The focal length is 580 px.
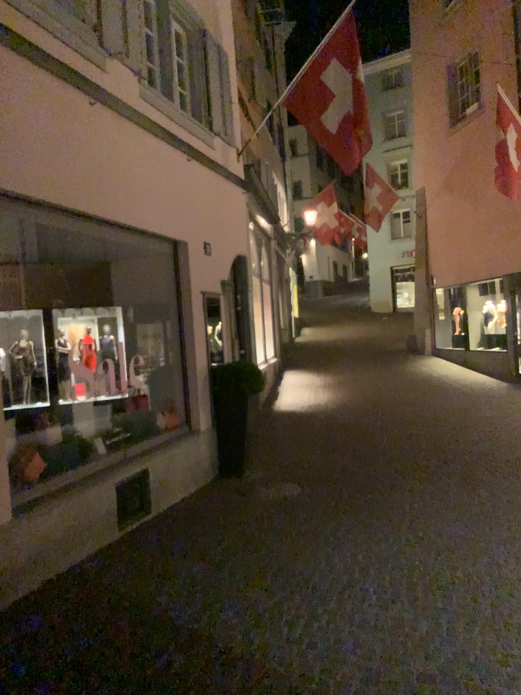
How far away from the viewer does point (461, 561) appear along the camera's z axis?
174 inches

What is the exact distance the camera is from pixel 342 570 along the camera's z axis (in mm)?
4203

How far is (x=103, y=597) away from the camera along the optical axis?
3.71 m

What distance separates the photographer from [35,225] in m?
4.39

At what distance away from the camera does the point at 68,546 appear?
13.9ft

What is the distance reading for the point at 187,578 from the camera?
402 centimetres

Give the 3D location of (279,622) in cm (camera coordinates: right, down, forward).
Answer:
(12, 167, 345)

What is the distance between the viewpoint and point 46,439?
4.58 m

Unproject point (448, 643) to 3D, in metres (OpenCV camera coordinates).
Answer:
(1.07, 1.72, 3.29)

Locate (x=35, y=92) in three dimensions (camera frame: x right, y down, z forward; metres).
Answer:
(-1.58, -1.75, 4.11)

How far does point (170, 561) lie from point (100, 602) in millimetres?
725

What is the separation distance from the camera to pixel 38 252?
468 centimetres

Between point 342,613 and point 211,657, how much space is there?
918 mm

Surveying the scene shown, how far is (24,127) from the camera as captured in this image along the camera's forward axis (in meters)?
3.99
